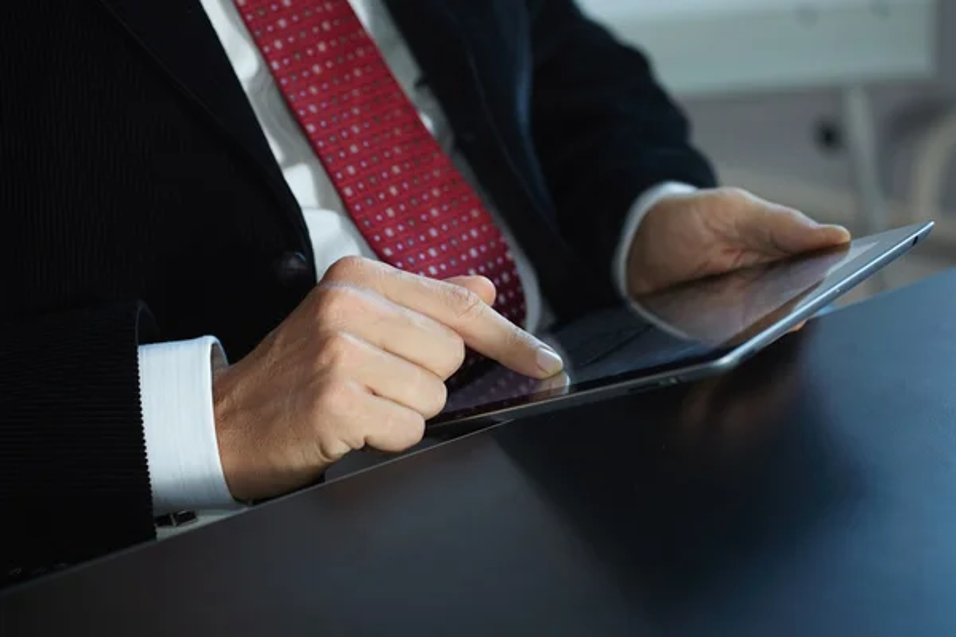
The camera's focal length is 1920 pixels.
(1) Based on this photo, what's the distance between the digital tablet at (676, 333) and the white shirt cuff at (182, 425)? Roughly is fine.
Solution: 0.22 meters
(2) Checking: how far is the white shirt cuff at (182, 425) from my camera right now? Roughly is fine.
Solution: 0.81 meters
(3) how much further is the digital tablet at (676, 333) than point (340, 547) from the cam
Roughly is fine.
Solution: 0.17 meters
